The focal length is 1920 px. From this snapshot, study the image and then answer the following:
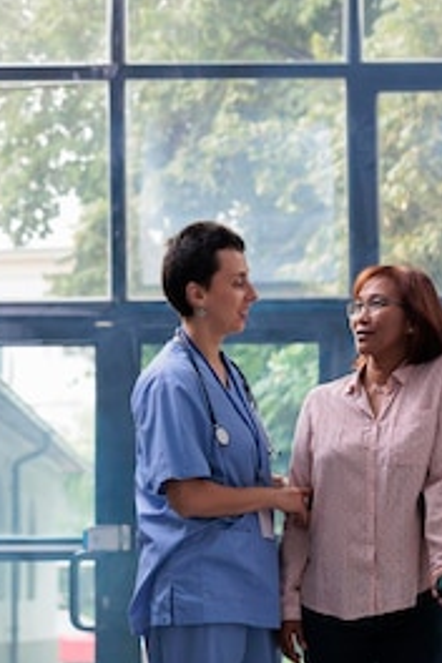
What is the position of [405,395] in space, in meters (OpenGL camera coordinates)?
(0.37, -0.13, -3.86)

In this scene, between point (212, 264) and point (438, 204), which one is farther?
point (438, 204)

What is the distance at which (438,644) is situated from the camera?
3767 millimetres

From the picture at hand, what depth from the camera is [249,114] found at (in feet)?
23.4

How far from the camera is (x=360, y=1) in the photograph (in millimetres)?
7137

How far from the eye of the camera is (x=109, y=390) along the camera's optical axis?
698 centimetres

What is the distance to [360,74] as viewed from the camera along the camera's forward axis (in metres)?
7.11

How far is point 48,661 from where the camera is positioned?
689 cm

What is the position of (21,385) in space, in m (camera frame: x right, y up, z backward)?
(-0.73, -0.20, -7.02)

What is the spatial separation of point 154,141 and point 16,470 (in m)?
1.30

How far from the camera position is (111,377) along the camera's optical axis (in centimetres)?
698

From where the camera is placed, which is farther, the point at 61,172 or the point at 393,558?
the point at 61,172

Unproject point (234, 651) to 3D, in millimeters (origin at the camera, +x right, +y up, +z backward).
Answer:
(27, -638, -3799)

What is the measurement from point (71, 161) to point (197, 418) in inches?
134

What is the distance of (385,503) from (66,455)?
130 inches

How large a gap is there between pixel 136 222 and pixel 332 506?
338 cm

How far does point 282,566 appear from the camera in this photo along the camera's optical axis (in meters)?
3.97

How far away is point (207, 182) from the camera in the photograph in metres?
7.10

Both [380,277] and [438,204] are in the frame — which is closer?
[380,277]

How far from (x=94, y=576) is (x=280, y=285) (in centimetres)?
125

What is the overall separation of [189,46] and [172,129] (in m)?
0.31
